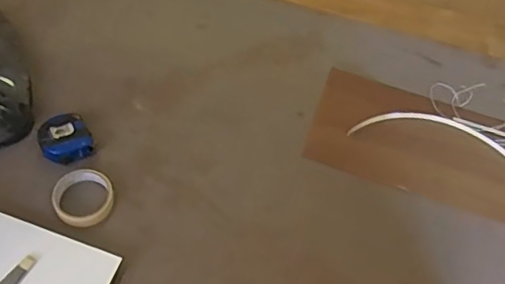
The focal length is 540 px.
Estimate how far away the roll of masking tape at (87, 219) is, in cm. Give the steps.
Edges: (51, 198), (114, 198)
Actual size ≈ 9.8 cm
Size in pixels = 114 − 51 = 63 px
Distance from the camera = focal length × actual size ÷ size in pixels = 540 × 9.8 ÷ 63 = 84.0 cm
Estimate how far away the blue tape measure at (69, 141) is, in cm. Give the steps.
Edges: (40, 149), (89, 130)
Actual size ≈ 8.5 cm
Size in pixels = √((89 − 40)² + (149 − 130)²) = 53 px
Distance from the camera = focal length × actual size ÷ size in pixels = 540 × 8.5 ÷ 53 = 86.6 cm
